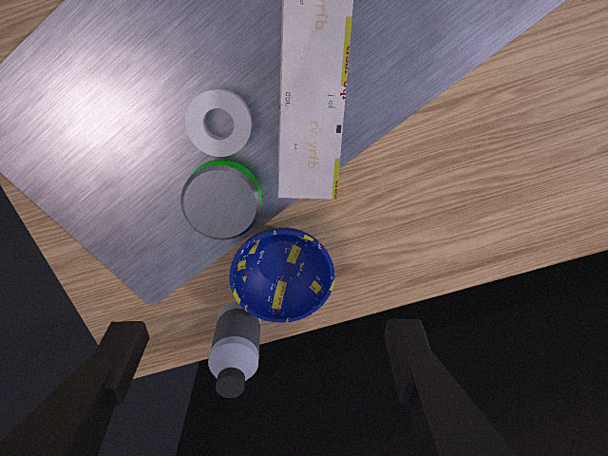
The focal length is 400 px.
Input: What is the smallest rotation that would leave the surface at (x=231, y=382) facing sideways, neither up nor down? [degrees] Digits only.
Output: 90
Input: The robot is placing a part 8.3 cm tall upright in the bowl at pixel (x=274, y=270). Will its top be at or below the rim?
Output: no
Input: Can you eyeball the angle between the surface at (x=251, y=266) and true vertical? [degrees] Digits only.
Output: 51
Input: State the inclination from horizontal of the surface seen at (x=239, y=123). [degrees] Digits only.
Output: 0
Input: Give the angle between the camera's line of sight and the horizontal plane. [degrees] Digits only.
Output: 67
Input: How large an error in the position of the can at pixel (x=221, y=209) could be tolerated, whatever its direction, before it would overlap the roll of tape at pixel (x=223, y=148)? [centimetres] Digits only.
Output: 0.6
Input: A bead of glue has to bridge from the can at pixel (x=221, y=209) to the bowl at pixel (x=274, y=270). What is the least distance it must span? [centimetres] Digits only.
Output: 0.7
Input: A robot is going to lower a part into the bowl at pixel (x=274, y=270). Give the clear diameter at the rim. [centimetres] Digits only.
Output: 11.1
